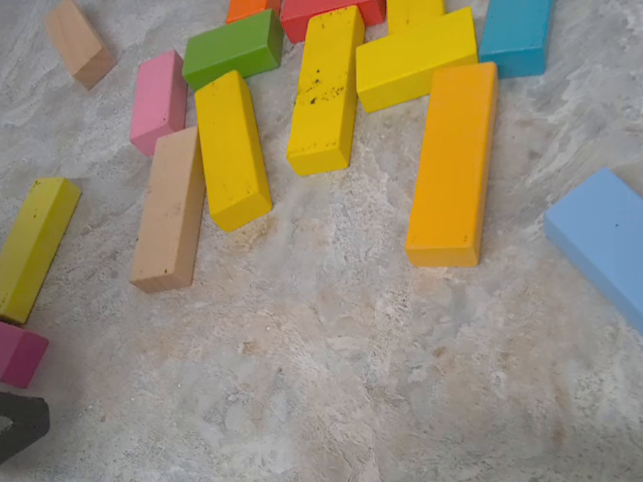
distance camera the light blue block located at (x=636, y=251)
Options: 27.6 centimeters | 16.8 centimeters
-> 16.8 centimeters
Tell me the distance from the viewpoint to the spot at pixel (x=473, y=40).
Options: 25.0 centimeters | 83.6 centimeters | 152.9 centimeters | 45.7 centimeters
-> 25.0 centimeters
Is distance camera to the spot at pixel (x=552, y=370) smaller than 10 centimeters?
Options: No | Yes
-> No
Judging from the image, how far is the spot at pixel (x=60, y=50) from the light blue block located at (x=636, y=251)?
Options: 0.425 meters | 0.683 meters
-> 0.425 meters
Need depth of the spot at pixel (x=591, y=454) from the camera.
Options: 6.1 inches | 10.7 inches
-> 6.1 inches
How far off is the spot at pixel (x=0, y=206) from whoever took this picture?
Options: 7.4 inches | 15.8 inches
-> 15.8 inches
